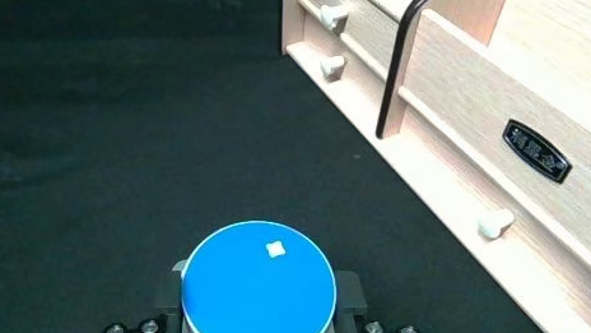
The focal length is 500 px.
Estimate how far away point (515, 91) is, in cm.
19.9
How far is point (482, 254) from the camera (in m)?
0.238
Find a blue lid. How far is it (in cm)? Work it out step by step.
Position in the image: (259, 292)
Endpoints: (182, 291), (335, 291)
Apparent span = 335 - 182 = 153 px
Physical span ~ 4.6 cm
Depth = focal length * physical span / apparent span = 500 * 4.6 / 153 = 15.0 cm
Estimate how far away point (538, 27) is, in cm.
24.3
